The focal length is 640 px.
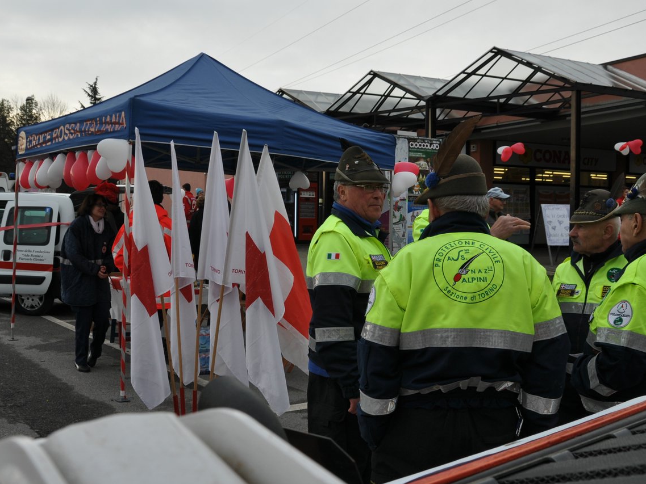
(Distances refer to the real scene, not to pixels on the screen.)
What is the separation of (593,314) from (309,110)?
18.8 feet

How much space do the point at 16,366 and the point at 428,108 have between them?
40.9 feet

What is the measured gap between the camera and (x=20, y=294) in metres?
10.4

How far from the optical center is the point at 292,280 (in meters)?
5.41

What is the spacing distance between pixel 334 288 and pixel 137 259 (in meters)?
2.31

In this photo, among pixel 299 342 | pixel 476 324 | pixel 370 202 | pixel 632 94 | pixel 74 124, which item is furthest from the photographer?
pixel 632 94

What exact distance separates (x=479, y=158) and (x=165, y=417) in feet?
71.4

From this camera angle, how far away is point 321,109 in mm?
19071

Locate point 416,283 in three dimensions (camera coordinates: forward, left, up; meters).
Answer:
(2.38, -0.35, -0.15)

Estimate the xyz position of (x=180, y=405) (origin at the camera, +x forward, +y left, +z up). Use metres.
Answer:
(4.85, 1.08, -1.24)

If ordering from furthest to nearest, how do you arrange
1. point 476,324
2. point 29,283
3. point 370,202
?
point 29,283 → point 370,202 → point 476,324

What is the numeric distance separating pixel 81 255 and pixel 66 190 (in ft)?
48.3

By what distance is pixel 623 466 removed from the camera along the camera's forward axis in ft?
3.86

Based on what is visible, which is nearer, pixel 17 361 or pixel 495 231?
pixel 495 231

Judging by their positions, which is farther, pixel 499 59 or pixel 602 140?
pixel 602 140

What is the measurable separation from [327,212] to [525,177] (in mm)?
7164

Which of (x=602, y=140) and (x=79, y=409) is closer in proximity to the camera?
(x=79, y=409)

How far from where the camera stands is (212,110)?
640 cm

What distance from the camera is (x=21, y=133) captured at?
26.2ft

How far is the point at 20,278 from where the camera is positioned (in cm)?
1023

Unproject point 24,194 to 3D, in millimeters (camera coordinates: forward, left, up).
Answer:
(10462, 4935, 779)

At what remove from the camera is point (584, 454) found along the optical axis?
131 cm

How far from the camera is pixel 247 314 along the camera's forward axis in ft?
16.9
